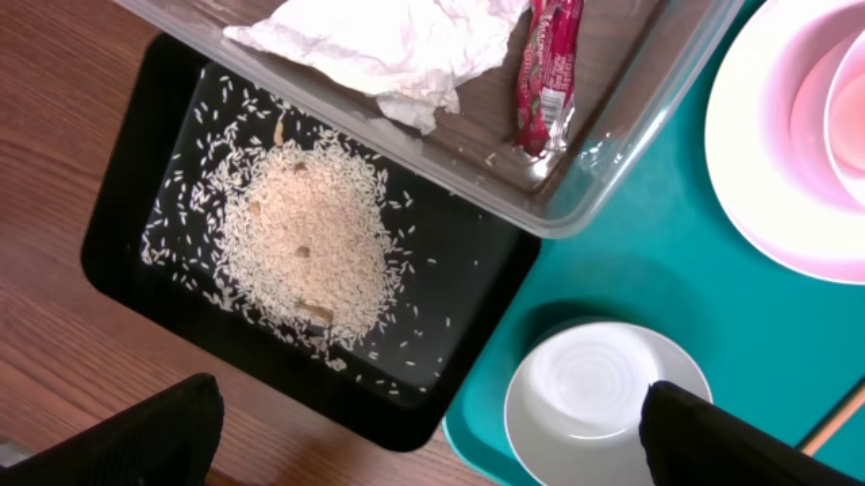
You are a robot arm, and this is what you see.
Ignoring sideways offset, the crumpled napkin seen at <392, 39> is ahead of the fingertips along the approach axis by 19.4 centimetres.
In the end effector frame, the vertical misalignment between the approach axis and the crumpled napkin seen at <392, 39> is 6.5 centimetres up.
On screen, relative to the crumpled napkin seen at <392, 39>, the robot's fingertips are lower.
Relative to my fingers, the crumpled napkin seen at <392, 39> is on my left.
